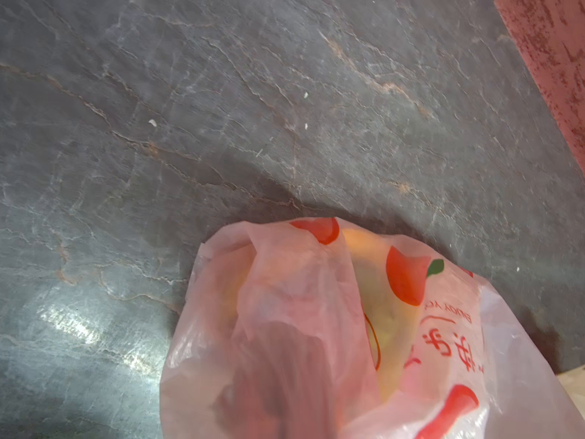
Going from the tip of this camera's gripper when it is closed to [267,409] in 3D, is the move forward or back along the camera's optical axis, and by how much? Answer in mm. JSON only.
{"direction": "back", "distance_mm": 29}

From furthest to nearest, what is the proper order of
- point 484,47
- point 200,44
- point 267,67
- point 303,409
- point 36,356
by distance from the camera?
1. point 484,47
2. point 267,67
3. point 200,44
4. point 36,356
5. point 303,409

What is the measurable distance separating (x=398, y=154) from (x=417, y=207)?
0.066 meters

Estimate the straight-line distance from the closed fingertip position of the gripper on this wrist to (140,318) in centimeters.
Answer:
13.9

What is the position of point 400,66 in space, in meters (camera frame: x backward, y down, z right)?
(-0.307, -0.174, 0.131)

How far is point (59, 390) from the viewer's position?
15.8 centimetres

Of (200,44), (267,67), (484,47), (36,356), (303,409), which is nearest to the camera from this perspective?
(303,409)

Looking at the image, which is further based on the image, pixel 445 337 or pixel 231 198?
pixel 231 198

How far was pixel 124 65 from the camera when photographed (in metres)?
0.178

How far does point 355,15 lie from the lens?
0.278m

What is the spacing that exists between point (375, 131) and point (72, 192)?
0.940 ft

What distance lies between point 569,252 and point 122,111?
0.731 metres

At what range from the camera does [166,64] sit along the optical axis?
7.52 inches

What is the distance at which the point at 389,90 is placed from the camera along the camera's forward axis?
298 mm

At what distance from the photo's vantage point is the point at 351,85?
27.4 centimetres

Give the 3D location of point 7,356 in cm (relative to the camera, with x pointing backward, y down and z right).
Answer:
(-14.7, 8.1, -18.1)

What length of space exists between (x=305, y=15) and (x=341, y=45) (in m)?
0.048

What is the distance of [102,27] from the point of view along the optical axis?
17.2 cm

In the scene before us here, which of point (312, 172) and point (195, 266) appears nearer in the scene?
point (195, 266)

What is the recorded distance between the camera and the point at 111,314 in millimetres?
171

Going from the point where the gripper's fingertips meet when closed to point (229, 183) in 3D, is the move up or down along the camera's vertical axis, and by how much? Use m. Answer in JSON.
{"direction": "up", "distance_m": 0.079}

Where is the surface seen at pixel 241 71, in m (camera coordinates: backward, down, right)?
(-0.219, -0.124, -0.046)

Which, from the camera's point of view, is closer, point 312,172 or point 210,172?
point 210,172

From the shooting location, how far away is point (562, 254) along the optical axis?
1.583 ft

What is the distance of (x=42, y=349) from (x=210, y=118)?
0.194 metres

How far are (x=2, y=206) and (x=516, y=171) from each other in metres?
0.611

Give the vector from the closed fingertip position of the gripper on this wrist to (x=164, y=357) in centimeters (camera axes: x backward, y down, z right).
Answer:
(-9.2, 4.9, -9.3)
